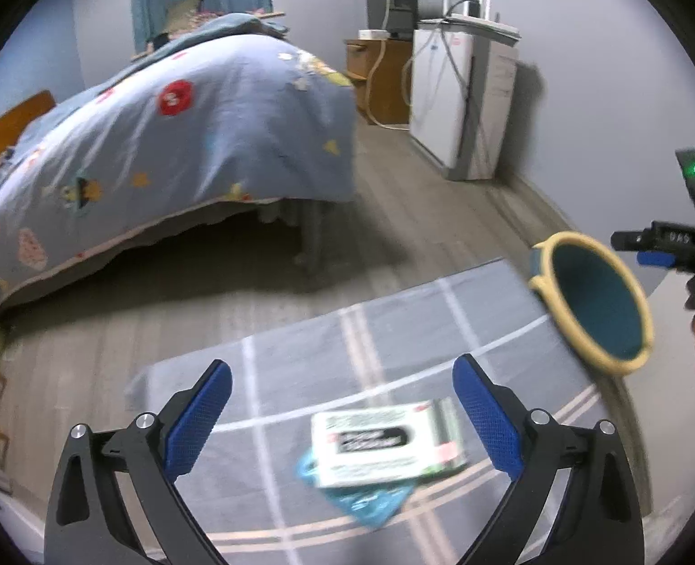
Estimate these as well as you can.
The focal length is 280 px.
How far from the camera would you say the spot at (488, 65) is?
That's 23.5 inches.

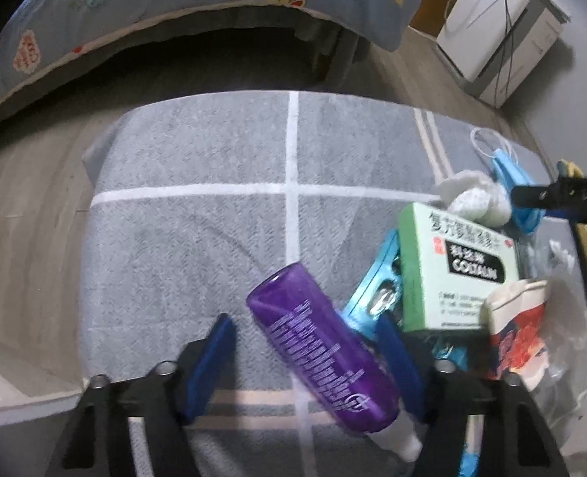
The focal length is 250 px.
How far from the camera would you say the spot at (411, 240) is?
That's 4.9 inches.

